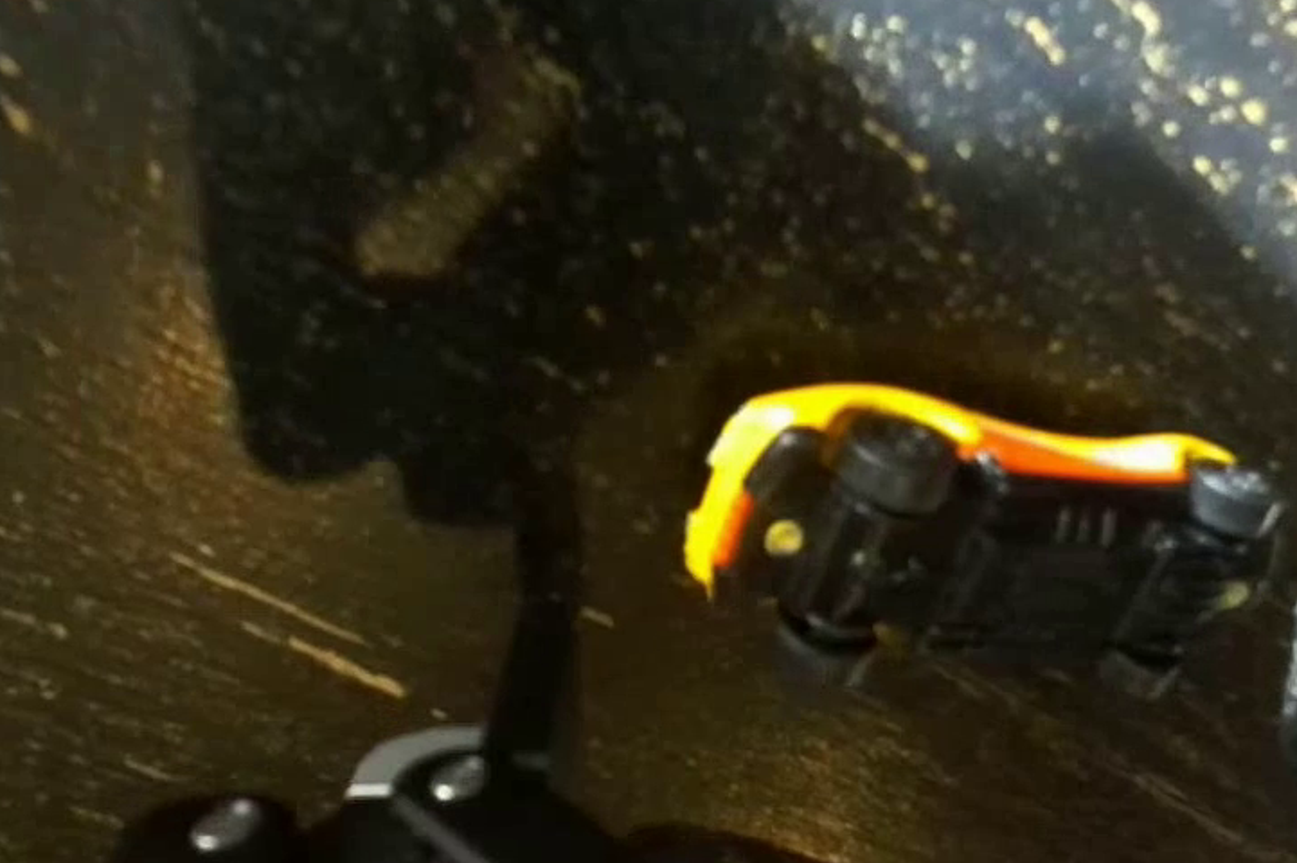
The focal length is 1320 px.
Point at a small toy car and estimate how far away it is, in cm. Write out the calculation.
Pixel: (938, 527)
Endpoints: (961, 654), (999, 422)
Size in the image = √((999 - 961)² + (654 - 422)²) = 235 px
True size ≈ 2.8 cm
Distance = focal length × true size / size in the image = 1320 × 2.8 / 235 = 15.7 cm
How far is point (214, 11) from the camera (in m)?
0.12
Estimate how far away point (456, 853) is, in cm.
10.6
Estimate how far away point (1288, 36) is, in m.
0.14
